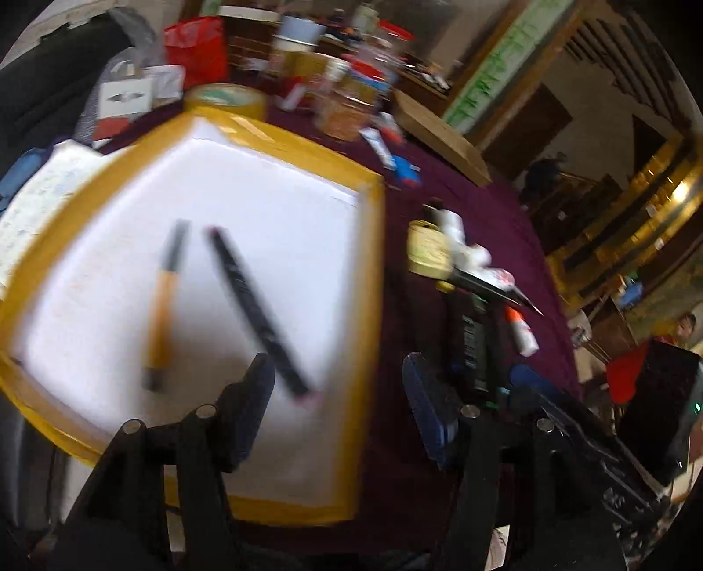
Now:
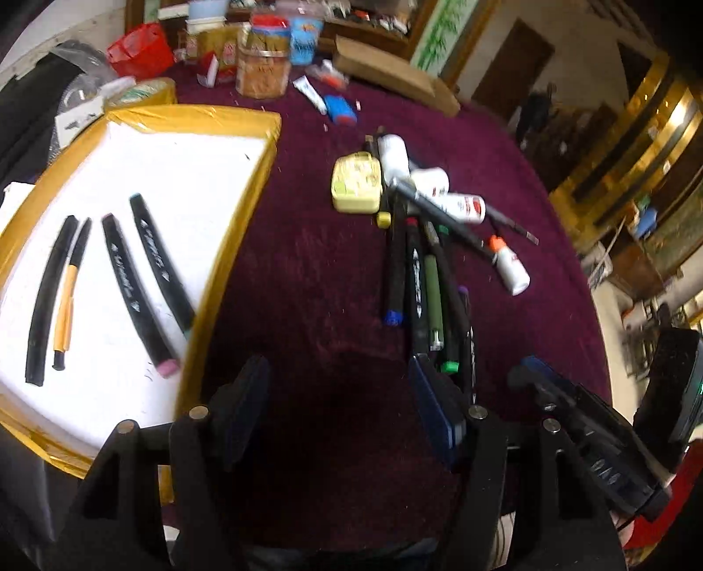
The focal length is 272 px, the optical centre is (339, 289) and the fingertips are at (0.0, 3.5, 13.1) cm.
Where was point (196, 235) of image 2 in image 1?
[311, 278]
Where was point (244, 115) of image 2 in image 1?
[349, 164]
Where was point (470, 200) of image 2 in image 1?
[500, 274]
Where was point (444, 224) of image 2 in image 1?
[484, 295]
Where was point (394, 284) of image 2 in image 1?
[454, 342]
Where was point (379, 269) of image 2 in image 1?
[440, 326]
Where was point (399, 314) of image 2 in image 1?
[458, 366]
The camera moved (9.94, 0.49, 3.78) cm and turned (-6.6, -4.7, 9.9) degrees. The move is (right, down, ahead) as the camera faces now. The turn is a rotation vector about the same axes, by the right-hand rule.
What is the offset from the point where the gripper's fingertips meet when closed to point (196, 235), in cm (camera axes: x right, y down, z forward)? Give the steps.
Match in image 1: (311, 278)
Lens distortion: too large to triangulate
Depth ≈ 18.2 cm
Right of the camera ≈ -10.8 cm
Down from the camera ≈ -4.1 cm
From the fingertips = (right, down, depth) − fingertips = (-10.8, -4.1, 18.2) − (0.0, 3.5, 13.1) = (-10.8, -7.6, 5.1) cm
Would the fingertips close on that exact spot? no
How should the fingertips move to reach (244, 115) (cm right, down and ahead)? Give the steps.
Match in image 1: (349, 164)
Lens distortion: too large to triangulate
Depth ≈ 22.3 cm
Right of the camera ≈ -9.6 cm
Down from the camera ≈ -17.7 cm
From the fingertips = (right, down, depth) − fingertips = (-9.6, -17.7, 22.3) − (0.0, 3.5, 13.1) = (-9.6, -21.2, 9.2) cm
Would the fingertips close on that exact spot? no
